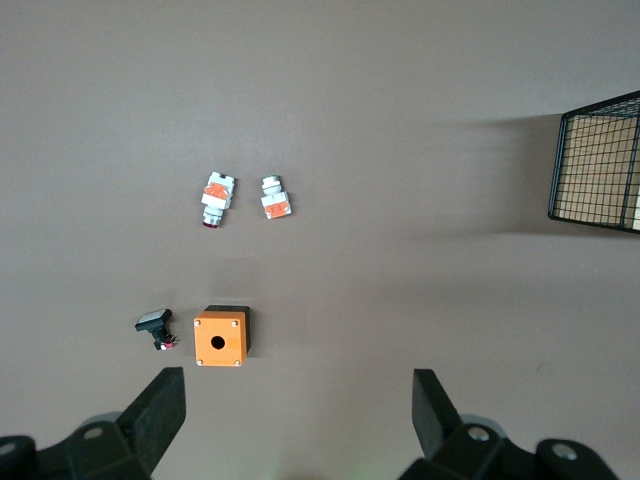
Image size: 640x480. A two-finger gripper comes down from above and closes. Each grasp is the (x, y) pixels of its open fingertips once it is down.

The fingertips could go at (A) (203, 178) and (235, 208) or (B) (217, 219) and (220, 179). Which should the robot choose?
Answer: A

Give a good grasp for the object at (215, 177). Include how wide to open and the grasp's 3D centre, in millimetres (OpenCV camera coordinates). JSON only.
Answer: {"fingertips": [[200, 195], [237, 206]], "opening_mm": 60, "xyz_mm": [-165, -69, 612]}

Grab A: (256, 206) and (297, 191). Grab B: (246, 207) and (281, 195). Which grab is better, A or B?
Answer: A

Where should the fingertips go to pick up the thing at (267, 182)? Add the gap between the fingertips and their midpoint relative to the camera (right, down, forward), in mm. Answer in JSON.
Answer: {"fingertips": [[258, 201], [293, 191]], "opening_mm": 58, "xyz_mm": [-73, -75, 606]}

